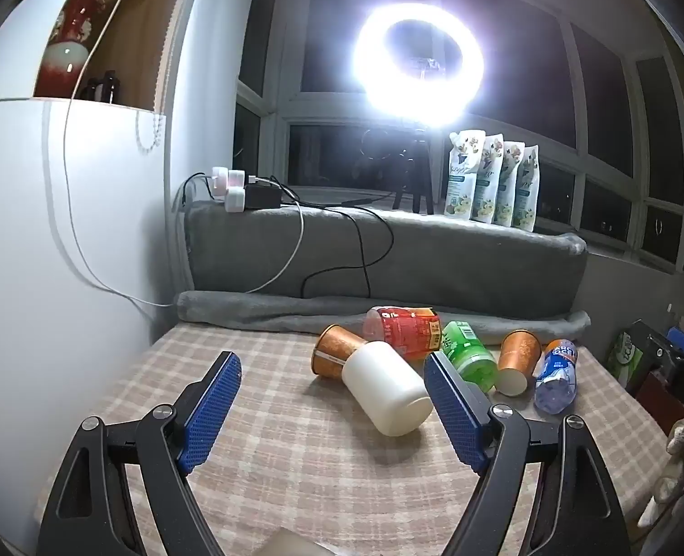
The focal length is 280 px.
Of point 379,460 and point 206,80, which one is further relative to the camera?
point 206,80

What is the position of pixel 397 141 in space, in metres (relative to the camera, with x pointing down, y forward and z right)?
(-0.593, 1.099, 0.247)

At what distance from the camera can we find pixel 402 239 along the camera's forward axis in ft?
1.44

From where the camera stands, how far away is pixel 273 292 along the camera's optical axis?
48.3cm

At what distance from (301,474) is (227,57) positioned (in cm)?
85.3

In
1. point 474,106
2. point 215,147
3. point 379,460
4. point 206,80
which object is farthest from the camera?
point 474,106

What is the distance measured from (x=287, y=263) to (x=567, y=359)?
1.512 feet

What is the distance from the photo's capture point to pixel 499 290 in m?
0.46

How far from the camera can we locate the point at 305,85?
98.7 centimetres

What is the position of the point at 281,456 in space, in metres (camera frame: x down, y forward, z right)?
(0.173, 0.226, -0.058)

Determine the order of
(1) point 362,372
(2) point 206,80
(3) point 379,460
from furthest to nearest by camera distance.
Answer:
(2) point 206,80, (1) point 362,372, (3) point 379,460

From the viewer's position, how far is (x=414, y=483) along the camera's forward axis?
20.1cm

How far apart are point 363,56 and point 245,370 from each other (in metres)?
0.57

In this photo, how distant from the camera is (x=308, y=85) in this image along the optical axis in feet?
3.24

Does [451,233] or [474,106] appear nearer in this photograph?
[451,233]

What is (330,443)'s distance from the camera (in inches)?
9.82

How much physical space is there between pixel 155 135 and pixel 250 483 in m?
0.54

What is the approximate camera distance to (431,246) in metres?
0.44

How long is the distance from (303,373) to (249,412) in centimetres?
9.7

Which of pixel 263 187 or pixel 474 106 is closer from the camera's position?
pixel 263 187

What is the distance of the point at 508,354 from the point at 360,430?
22.5cm

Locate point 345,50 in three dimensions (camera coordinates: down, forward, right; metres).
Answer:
(-1.003, 0.930, 0.027)

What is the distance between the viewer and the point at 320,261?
0.46m
